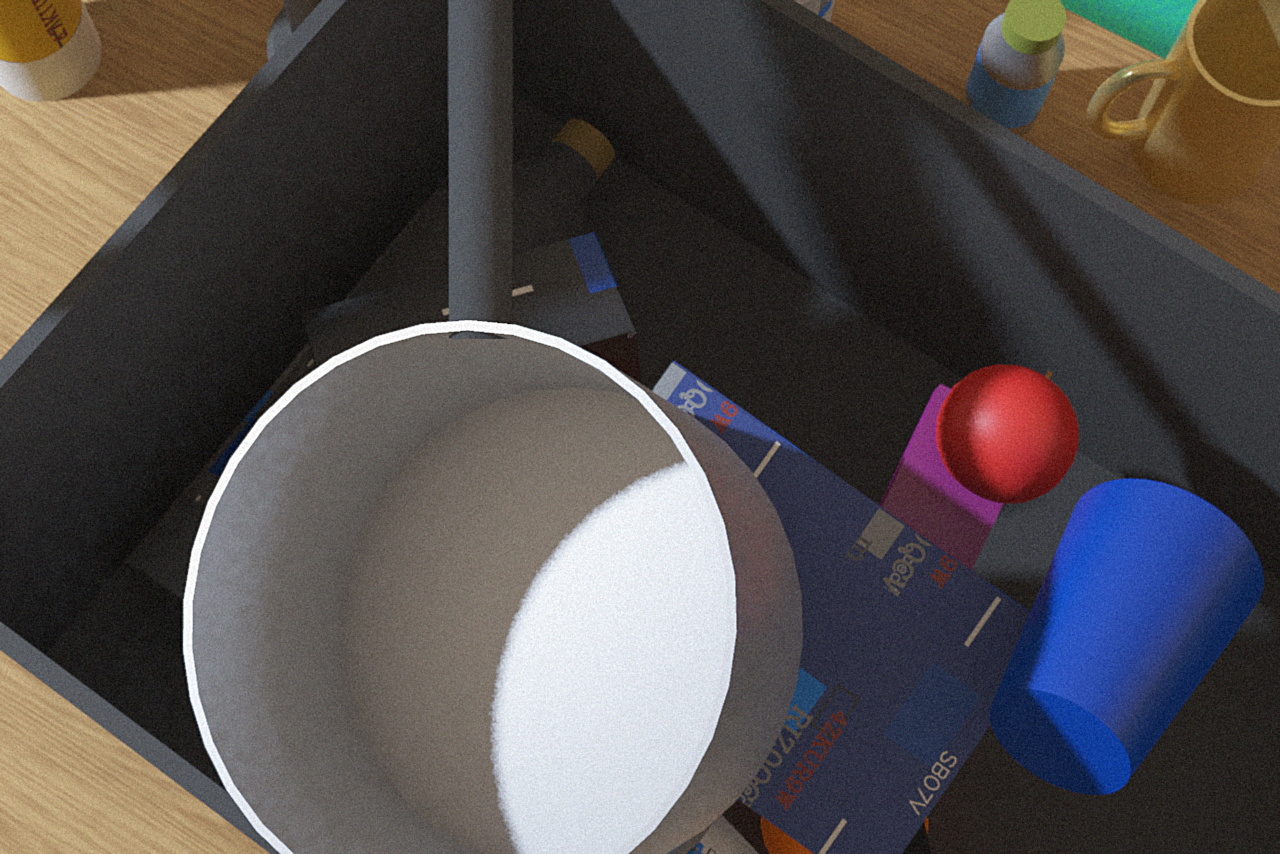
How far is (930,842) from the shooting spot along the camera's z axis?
863 millimetres

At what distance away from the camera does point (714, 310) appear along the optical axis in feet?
3.133

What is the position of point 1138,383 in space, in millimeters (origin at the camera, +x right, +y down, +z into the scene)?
(228, -20, 836)

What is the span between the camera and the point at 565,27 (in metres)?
0.897

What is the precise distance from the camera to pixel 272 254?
2.776 feet

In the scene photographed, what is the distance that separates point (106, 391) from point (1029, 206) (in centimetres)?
40.0

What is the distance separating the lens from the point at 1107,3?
1875mm

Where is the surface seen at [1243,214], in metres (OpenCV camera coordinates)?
(0.325, -0.114, 0.983)

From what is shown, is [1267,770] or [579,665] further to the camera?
[1267,770]

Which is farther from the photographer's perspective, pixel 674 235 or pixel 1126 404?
pixel 674 235

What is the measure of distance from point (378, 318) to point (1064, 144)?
420 mm

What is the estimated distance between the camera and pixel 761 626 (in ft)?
2.035

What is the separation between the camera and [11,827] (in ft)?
2.826

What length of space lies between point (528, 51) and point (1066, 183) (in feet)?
1.057

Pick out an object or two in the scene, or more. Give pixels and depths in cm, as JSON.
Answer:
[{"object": "bottle", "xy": [1017, 63], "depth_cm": 92.9}, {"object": "pot", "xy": [487, 575], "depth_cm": 72.9}]

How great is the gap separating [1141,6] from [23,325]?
4.274 feet

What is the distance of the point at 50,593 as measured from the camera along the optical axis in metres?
0.850

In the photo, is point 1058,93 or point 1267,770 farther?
point 1058,93
